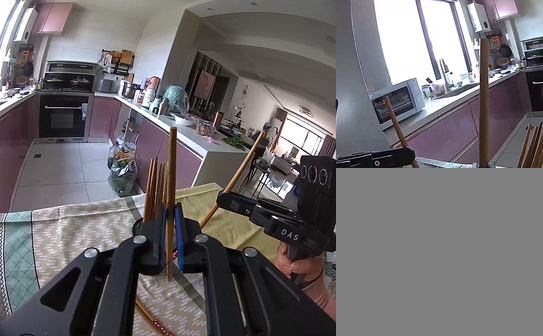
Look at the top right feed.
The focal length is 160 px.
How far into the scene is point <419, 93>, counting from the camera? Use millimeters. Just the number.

1244

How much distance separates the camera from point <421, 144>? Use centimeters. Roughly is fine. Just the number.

91

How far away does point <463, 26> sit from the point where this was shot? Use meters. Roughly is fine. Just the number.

2.48

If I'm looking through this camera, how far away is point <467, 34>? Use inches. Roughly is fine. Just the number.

97

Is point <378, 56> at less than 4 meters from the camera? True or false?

True

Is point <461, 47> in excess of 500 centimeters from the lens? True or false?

False

